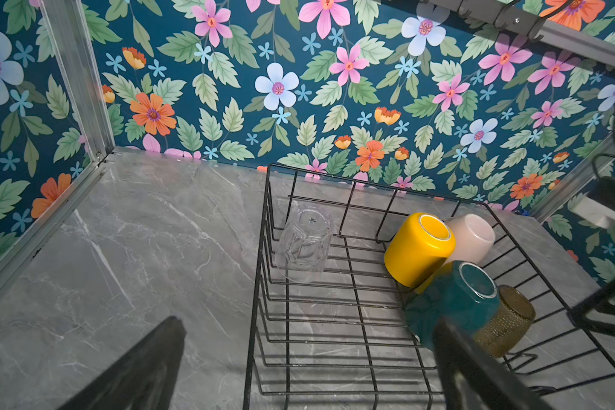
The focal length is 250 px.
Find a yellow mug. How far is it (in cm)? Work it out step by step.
Position in the image: (422, 244)
Opposite edges: (392, 276), (442, 221)
Apparent span = sqrt((442 - 392)^2 + (276 - 221)^2) = 74 px
True span: about 11.8 cm
Distance from the camera = focal length * true span / apparent span = 250 * 11.8 / 74 = 39.9 cm
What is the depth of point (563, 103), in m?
0.583
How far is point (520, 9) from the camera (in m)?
0.427
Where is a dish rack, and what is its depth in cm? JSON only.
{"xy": [334, 349], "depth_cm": 35.0}
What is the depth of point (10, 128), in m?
0.370
